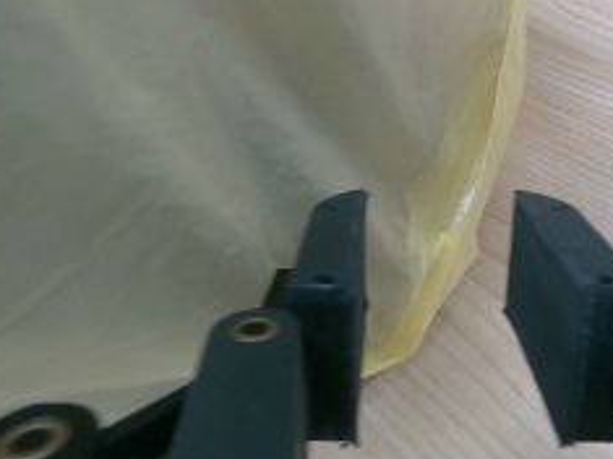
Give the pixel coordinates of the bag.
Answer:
(163, 123)

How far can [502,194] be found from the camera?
20.4cm

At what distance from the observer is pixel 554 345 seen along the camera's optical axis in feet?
0.259

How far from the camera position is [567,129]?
0.200 m

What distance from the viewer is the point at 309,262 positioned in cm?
8.1

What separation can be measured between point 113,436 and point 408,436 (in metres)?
0.140

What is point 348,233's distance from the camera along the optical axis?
8.8 centimetres

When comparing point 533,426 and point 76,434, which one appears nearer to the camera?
point 76,434

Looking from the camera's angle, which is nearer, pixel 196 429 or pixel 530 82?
pixel 196 429

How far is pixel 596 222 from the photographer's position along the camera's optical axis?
7.12 inches

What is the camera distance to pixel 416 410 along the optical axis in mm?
189

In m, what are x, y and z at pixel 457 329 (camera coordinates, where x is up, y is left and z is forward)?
(-0.035, -0.053, 0.192)

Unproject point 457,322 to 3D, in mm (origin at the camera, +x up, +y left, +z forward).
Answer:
(-32, -53, 194)

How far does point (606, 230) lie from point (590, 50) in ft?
0.260

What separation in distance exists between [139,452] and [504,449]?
5.31 inches

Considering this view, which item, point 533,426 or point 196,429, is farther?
point 533,426

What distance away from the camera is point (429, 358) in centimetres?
19.4
